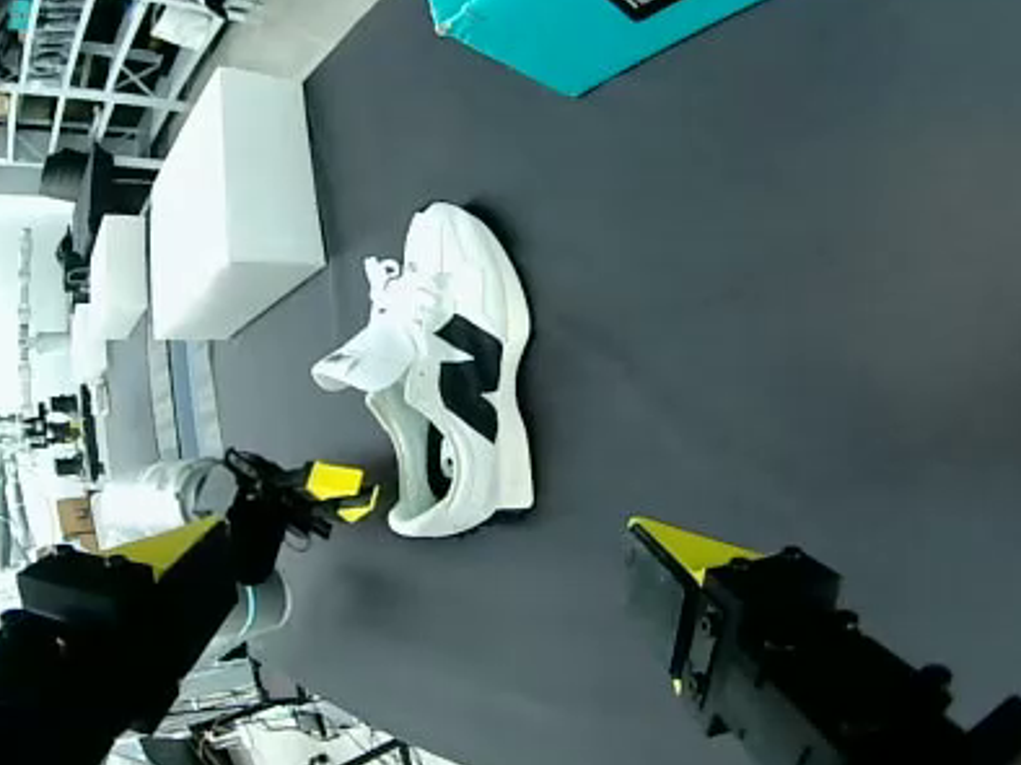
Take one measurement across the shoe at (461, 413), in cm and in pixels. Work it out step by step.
Real size ≈ 24.9 cm
Opposite edges: (382, 259), (511, 510)
Size in pixels = √((511 − 382)² + (510 − 259)²) = 282 px
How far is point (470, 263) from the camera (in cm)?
45.7
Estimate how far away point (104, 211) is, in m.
3.058
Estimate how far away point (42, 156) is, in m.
3.917
